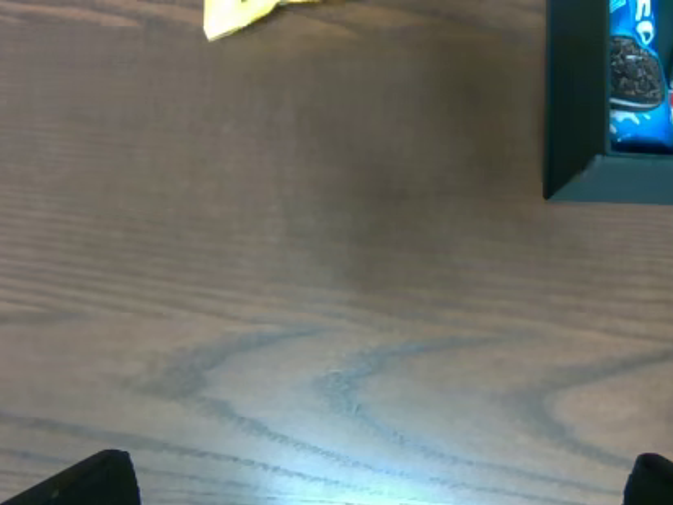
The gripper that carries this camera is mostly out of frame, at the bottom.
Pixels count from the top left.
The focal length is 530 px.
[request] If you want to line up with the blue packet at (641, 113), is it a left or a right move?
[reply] With the gripper as reference, the blue packet at (641, 113) sits to the right.
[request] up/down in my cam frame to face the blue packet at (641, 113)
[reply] Seen from the hand camera, aiming at the blue packet at (641, 113) calls for a shift up.
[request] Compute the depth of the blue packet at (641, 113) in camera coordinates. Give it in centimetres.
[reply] The z-distance from the camera to the blue packet at (641, 113) is 25.9 centimetres.
